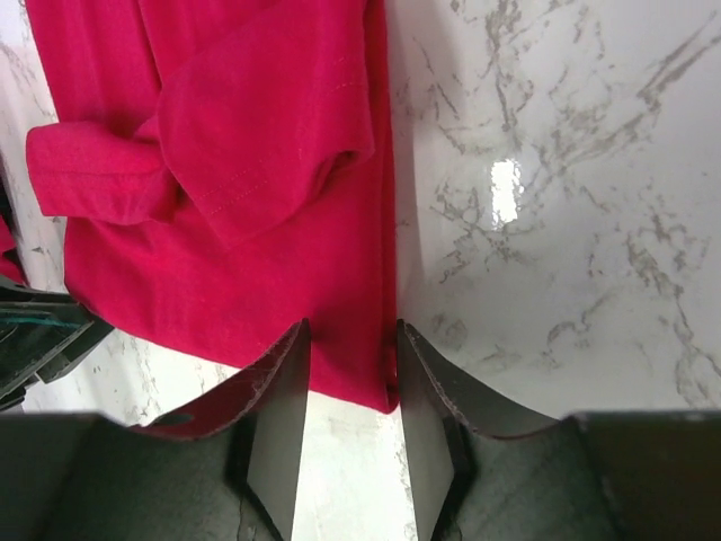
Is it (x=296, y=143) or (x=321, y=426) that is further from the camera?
(x=321, y=426)

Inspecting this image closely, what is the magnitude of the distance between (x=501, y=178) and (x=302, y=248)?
0.071 meters

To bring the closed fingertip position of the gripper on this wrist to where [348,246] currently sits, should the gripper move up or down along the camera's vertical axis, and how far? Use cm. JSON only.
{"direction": "up", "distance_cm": 2.9}

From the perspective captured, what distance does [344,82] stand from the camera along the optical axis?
4.57 inches

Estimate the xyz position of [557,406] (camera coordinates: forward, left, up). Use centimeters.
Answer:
(12.6, -5.7, -3.9)

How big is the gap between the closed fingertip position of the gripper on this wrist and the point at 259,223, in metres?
0.050

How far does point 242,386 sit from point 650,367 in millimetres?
98

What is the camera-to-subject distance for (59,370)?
0.938 feet

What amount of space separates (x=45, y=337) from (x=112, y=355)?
0.343 ft

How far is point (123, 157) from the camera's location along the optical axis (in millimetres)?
186

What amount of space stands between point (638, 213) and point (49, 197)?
25.3 cm

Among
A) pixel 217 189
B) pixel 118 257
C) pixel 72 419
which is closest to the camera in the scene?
pixel 72 419

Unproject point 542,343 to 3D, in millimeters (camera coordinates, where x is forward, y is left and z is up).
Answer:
(123, -52, -20)

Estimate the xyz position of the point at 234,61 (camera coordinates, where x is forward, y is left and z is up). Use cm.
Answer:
(14.0, 3.9, 6.7)

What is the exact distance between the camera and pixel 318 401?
194 mm

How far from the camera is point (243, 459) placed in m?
0.063

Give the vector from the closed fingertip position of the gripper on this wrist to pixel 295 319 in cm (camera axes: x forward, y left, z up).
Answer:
(1.6, 2.2, 0.3)

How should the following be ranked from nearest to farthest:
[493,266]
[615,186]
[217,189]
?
[615,186] < [493,266] < [217,189]

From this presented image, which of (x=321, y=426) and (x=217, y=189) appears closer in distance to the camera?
(x=217, y=189)

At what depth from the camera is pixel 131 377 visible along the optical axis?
324 mm

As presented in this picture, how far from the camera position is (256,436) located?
2.74 inches

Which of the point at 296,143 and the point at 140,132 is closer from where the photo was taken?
the point at 296,143

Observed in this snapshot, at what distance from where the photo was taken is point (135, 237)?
0.220 meters

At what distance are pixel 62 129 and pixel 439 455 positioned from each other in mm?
228

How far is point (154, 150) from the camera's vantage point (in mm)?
179

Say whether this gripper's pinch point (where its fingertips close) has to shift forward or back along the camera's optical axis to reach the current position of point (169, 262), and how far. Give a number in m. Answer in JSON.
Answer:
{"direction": "forward", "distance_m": 0.058}

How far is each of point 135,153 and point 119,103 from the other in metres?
0.044
